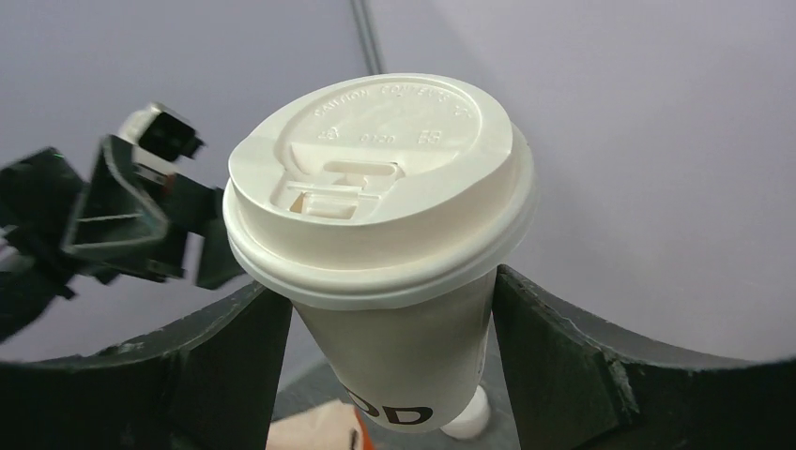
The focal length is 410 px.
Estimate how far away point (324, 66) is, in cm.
83.9
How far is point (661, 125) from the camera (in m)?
0.493
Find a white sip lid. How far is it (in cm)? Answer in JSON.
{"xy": [379, 196], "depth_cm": 9.4}
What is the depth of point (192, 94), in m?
0.712
